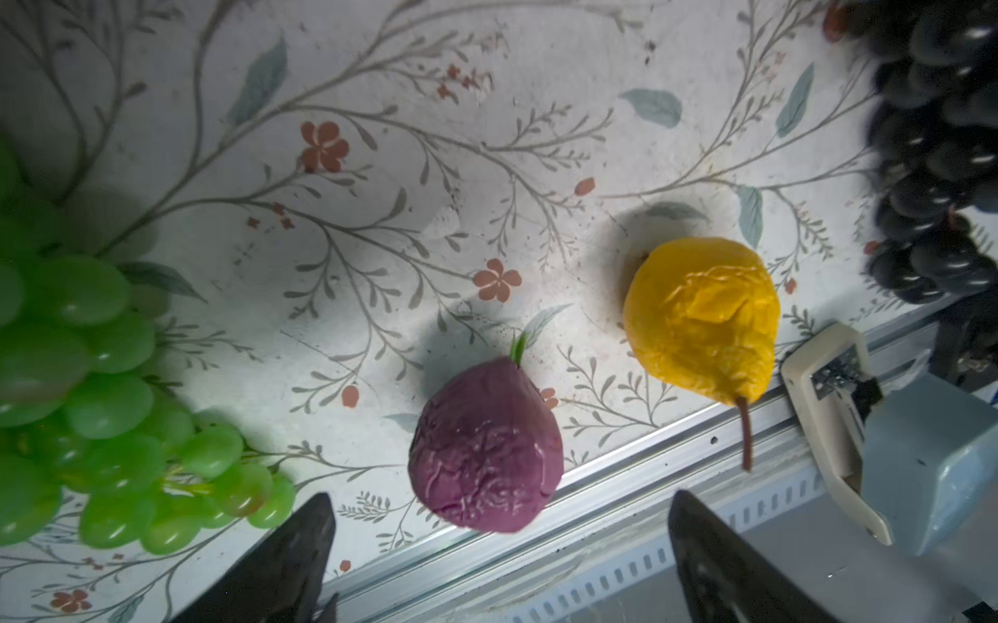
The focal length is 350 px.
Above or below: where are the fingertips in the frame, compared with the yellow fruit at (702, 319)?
below

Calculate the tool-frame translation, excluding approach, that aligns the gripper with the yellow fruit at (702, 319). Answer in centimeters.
right by 6.9, then up by 3.3

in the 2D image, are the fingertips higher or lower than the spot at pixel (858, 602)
higher

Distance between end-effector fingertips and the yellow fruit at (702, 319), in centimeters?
8.7

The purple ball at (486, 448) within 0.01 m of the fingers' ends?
no

